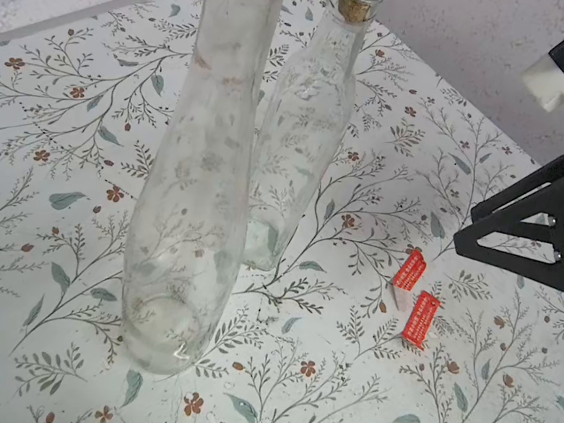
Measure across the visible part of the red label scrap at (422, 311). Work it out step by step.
Physical size ≈ 5.3 cm
Edges: (411, 343), (430, 293)
Size in the image = √((430 − 411)² + (343 − 293)²) = 53 px
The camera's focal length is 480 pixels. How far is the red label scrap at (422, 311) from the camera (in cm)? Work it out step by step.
Depth = focal length × physical size ÷ size in the image = 480 × 5.3 ÷ 53 = 48.0 cm
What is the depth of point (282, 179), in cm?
36.6
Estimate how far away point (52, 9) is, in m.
0.589
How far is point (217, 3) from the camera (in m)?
0.165
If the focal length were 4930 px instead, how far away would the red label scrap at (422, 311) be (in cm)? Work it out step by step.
Depth = focal length × physical size ÷ size in the image = 4930 × 5.3 ÷ 53 = 493.0 cm
